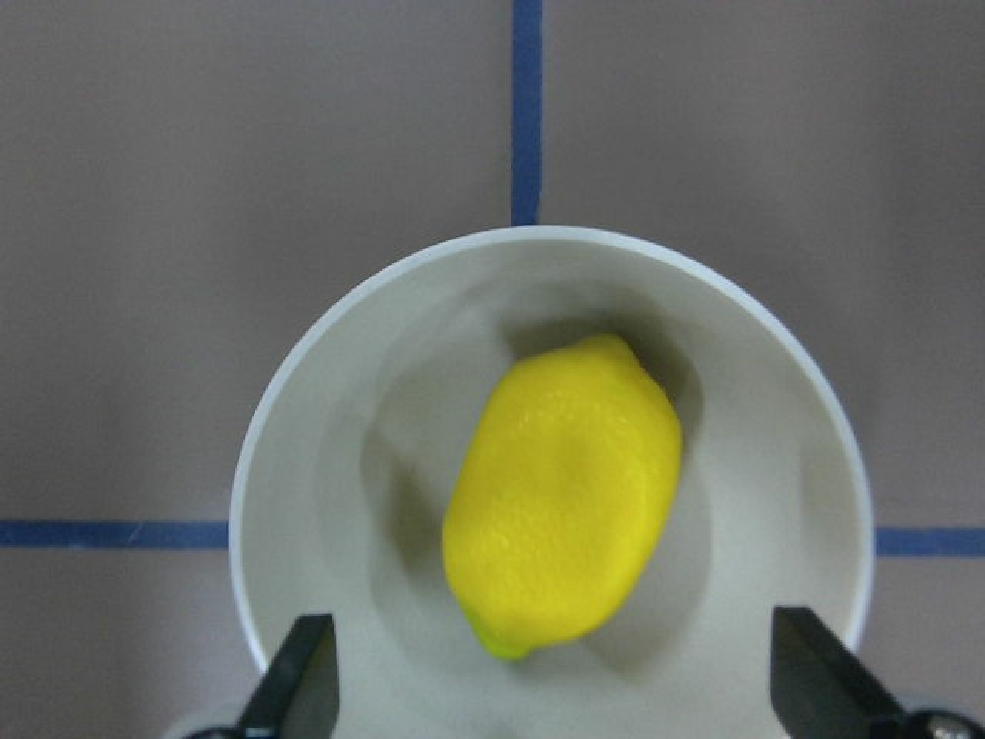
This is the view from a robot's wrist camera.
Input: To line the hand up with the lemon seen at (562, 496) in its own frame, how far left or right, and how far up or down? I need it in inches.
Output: The gripper should go 0.2 inches to the right and 0.9 inches up.
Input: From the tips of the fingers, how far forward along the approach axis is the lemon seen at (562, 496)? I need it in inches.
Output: It's 0.9 inches.
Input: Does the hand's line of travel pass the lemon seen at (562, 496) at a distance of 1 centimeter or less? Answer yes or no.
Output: No.
